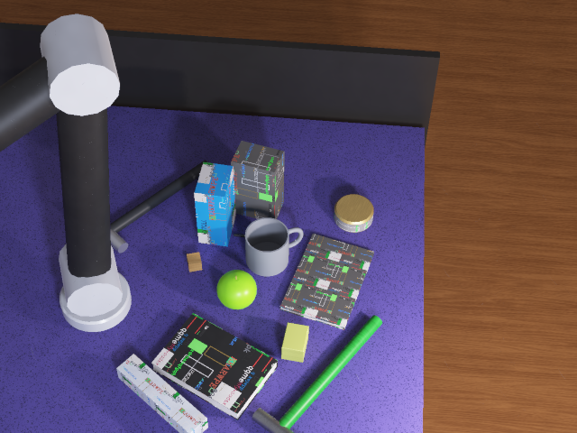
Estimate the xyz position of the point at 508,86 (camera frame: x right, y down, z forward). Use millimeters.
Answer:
(738, -436, 3459)

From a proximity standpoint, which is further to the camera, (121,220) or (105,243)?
(121,220)

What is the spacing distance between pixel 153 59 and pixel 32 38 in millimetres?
276

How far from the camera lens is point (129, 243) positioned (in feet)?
7.199

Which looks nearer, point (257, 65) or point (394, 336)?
point (394, 336)

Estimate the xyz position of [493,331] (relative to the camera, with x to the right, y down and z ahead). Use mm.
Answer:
(567, 318, 2855)

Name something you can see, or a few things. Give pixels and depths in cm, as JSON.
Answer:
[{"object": "block", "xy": [194, 262], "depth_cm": 213.2}]

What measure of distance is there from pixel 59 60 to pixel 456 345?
1.619 metres

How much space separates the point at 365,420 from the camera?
1.940m

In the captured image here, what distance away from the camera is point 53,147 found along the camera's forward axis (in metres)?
2.363

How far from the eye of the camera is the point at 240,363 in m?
1.984

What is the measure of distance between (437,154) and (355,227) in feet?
3.719

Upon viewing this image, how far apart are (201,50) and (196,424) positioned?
86.1cm

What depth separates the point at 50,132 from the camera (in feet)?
7.849

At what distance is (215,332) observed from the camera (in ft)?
6.652

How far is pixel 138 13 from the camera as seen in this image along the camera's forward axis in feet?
12.042

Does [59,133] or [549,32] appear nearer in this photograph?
[59,133]

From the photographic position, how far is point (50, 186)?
229.0cm
